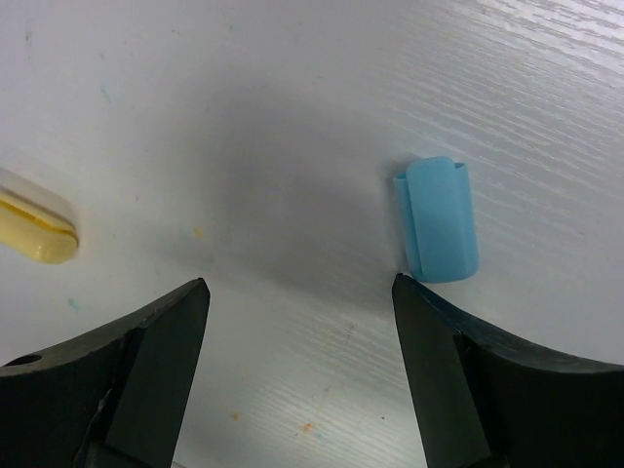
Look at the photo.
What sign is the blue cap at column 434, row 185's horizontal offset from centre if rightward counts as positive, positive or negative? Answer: positive
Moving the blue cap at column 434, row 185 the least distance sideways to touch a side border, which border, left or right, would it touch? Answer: right
